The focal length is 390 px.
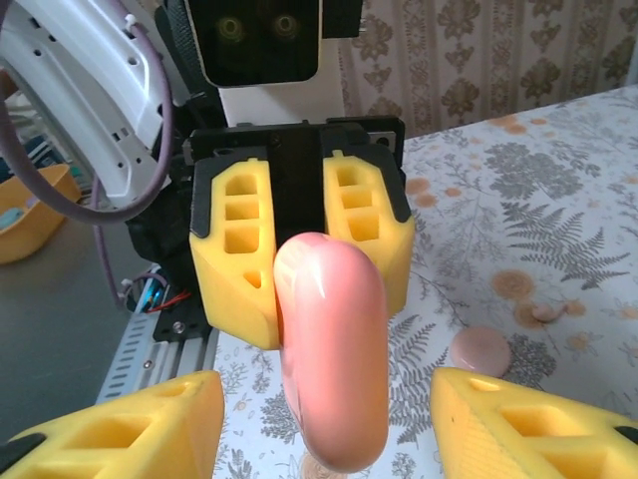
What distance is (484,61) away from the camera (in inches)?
26.37

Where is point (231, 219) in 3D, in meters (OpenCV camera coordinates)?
(-0.029, -0.007, 0.127)

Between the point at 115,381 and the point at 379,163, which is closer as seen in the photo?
the point at 379,163

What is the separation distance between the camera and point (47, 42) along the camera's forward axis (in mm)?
327

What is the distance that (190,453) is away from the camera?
7.3 cm

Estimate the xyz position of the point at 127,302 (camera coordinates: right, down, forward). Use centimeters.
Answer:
(-26.1, 8.5, 51.9)

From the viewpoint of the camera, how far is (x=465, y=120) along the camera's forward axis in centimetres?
73.6

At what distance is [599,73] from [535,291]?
1.794 ft

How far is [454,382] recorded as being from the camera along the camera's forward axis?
0.265 ft

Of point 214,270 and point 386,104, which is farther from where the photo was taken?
point 386,104

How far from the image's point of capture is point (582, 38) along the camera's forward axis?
653 mm

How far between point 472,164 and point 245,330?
0.538 m

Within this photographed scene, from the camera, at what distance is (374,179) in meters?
0.135

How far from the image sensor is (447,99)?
71.0cm

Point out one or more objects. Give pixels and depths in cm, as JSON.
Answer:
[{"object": "tiny pink earbud", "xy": [546, 311], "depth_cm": 35.9}]

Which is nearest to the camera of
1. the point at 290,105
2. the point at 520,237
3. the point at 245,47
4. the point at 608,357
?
the point at 245,47

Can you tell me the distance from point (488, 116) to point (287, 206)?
2.248 feet

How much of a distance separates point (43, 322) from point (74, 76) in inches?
14.28
